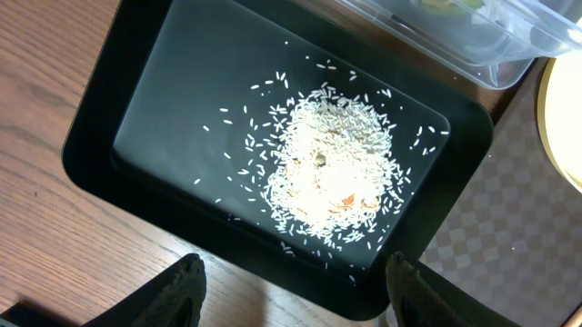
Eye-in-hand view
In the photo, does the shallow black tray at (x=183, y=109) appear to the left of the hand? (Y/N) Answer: Y
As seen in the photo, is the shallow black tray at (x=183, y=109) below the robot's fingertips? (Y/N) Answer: N.
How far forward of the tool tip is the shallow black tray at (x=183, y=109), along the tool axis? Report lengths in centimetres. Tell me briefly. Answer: The approach-axis offset between the TCP and the shallow black tray at (x=183, y=109) is 16.8 centimetres.
